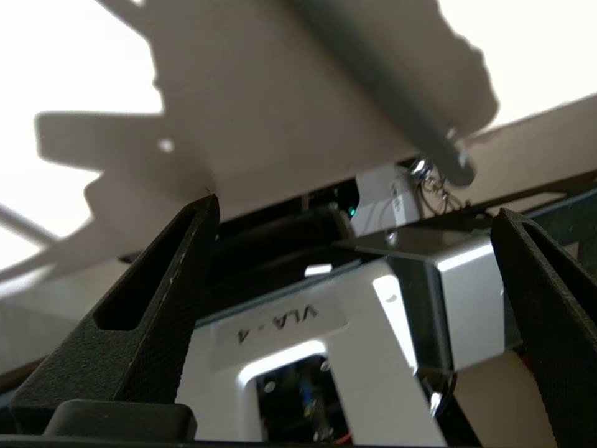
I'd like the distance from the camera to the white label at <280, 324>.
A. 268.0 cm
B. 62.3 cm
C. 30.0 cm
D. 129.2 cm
C
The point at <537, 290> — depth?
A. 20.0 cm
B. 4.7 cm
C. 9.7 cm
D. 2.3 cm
C
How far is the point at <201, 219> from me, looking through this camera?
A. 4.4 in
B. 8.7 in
A
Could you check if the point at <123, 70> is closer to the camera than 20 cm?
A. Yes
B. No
A
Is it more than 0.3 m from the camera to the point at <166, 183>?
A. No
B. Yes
A
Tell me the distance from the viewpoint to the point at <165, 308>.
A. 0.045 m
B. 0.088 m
B
